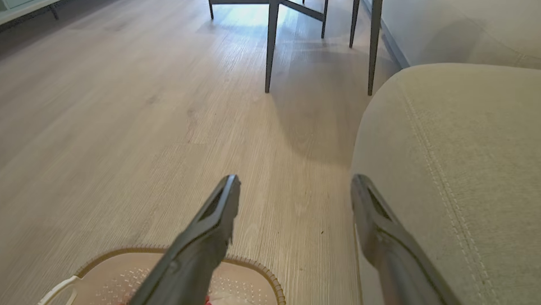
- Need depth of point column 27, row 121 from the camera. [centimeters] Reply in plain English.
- Close to 97.3 cm.
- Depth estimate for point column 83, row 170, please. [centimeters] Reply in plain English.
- I'd estimate 78.3 cm.
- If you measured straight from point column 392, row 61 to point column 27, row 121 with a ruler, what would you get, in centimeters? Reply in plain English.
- roughly 143.7 cm
